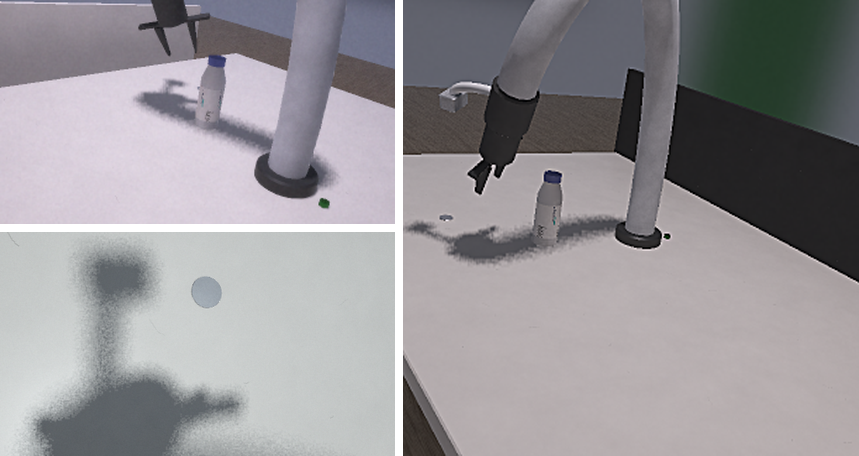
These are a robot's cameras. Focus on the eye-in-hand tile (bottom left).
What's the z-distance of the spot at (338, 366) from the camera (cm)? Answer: 27.3
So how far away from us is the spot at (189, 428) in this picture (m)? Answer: 0.228
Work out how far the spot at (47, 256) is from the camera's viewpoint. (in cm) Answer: 20.7
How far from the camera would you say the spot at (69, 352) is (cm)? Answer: 20.7
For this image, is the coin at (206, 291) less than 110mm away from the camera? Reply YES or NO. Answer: NO
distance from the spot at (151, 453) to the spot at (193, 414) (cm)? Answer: 3.9
